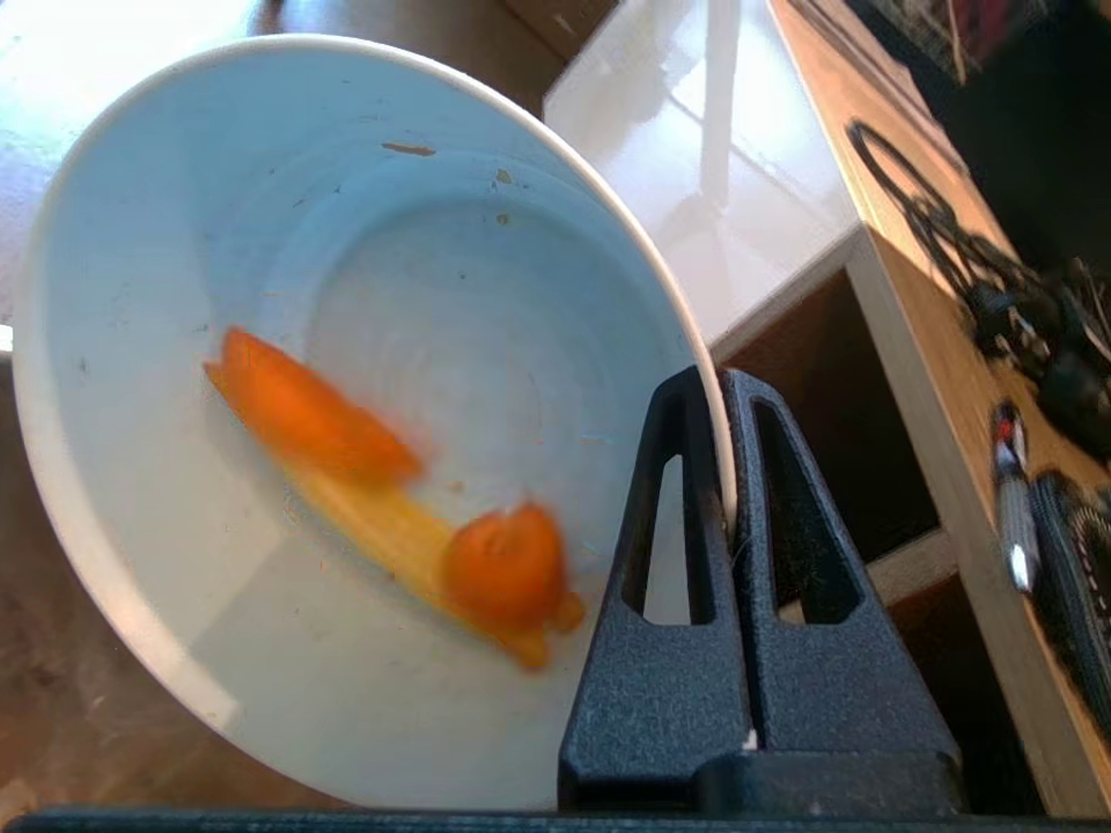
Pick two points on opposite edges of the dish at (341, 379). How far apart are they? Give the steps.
True size: about 12.1 cm
Endpoints: (217, 731), (451, 69)
Apparent size = sqrt((451 - 217)^2 + (731 - 69)^2) = 702 px
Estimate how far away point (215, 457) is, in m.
0.151
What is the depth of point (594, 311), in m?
0.147
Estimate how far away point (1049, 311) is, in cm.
42.3
